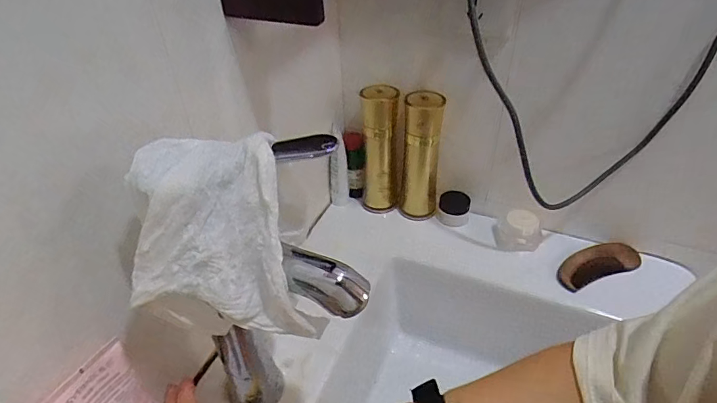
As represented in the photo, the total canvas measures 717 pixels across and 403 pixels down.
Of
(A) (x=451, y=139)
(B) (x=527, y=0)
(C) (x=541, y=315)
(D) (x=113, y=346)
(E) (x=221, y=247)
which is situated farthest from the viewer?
(A) (x=451, y=139)

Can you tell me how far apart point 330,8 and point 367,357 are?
482 mm

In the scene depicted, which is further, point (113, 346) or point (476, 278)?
point (476, 278)

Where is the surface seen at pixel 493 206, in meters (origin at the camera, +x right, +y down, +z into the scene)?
(0.201, 0.008, 0.664)

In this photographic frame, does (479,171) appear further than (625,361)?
Yes

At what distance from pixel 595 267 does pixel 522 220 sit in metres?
0.108

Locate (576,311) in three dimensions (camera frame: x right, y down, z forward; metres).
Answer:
(0.265, 0.134, 0.540)

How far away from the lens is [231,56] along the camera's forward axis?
41.3cm

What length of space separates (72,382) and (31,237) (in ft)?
0.366

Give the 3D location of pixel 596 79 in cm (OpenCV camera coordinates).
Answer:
(27.9, -14.3, 52.0)

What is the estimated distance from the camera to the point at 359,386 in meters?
0.631

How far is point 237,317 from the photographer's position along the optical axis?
0.955 ft

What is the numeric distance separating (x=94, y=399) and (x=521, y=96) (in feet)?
1.730

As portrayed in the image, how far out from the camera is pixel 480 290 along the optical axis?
585mm

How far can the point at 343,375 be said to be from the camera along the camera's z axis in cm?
63.6

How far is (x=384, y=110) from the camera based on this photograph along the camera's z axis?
58.8 centimetres

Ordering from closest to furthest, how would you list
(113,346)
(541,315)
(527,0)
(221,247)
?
(221,247) < (113,346) < (527,0) < (541,315)

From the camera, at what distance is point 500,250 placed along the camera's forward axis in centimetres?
61.2

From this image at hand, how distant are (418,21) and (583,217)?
343 mm

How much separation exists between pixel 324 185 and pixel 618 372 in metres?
0.460

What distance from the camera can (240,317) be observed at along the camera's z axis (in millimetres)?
293

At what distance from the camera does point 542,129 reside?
1.853 ft

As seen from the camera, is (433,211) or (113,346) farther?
(433,211)
